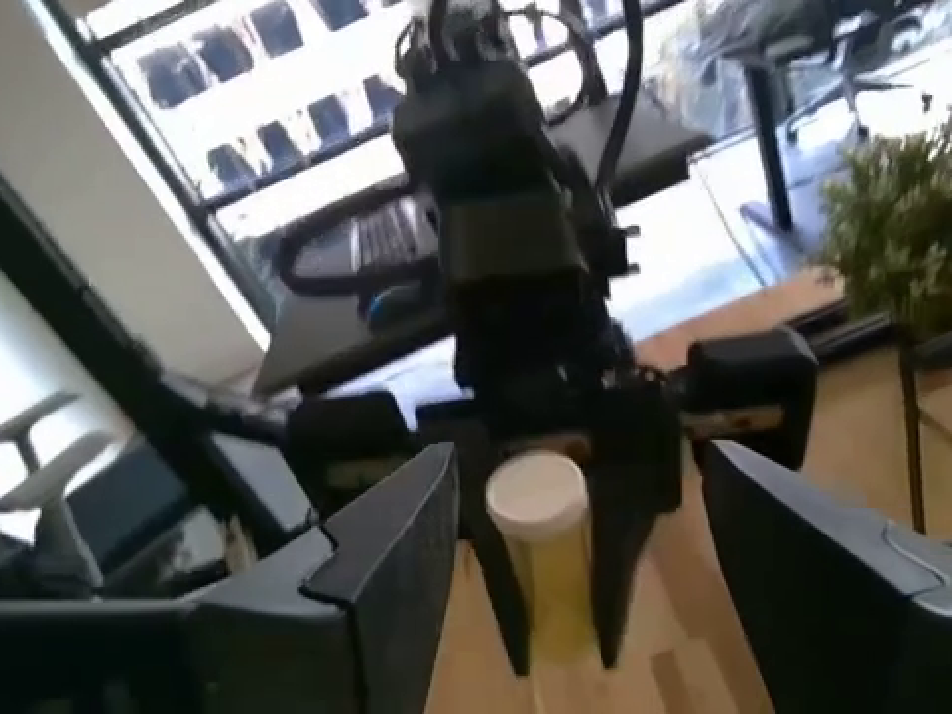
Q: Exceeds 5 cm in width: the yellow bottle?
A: no
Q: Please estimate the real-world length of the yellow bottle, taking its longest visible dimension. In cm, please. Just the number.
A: 6.4
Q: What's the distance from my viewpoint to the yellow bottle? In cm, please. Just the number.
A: 17.7
